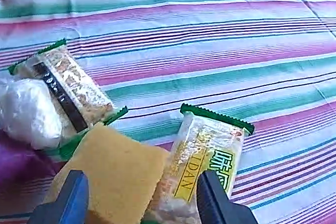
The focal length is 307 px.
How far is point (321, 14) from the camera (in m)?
0.39
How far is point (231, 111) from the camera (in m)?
0.26
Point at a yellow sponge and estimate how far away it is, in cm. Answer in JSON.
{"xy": [121, 189], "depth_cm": 17.5}
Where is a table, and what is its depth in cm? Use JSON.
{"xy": [323, 67], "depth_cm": 31.2}
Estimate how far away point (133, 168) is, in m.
0.19
